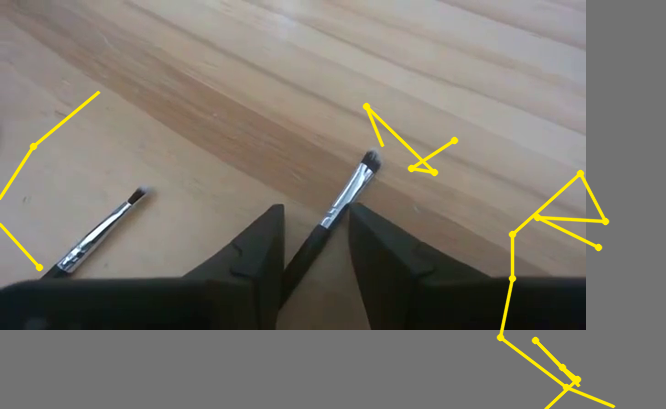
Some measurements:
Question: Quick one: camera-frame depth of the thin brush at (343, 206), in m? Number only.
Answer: 0.107

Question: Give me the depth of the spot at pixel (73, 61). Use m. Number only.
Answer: 0.143

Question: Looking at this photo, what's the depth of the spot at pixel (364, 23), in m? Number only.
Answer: 0.146

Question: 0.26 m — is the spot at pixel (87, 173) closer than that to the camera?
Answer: Yes.

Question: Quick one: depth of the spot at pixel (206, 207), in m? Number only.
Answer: 0.109

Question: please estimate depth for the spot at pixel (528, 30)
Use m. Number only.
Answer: 0.139

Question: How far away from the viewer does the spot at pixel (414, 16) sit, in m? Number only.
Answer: 0.146

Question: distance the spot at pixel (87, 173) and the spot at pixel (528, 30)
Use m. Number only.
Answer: 0.206

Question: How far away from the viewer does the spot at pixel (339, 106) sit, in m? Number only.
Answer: 0.125

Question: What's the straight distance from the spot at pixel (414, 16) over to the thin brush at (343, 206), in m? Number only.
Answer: 0.105

